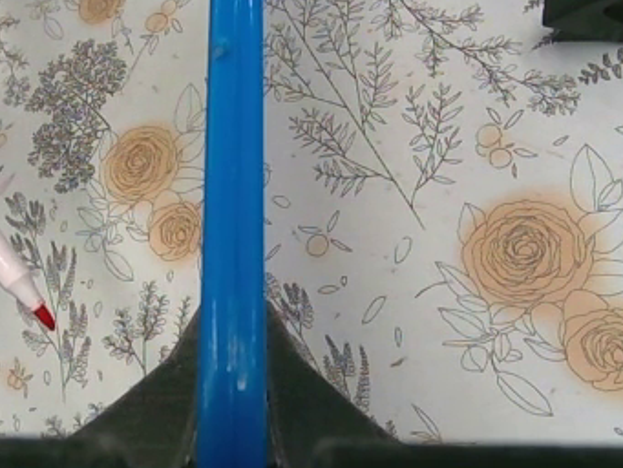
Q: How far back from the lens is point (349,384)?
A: 0.26 m
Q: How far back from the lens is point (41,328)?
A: 0.31 m
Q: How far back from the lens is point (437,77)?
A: 0.29 m
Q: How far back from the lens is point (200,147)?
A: 0.32 m
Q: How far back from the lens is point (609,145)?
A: 0.26 m
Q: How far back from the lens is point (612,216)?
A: 0.25 m
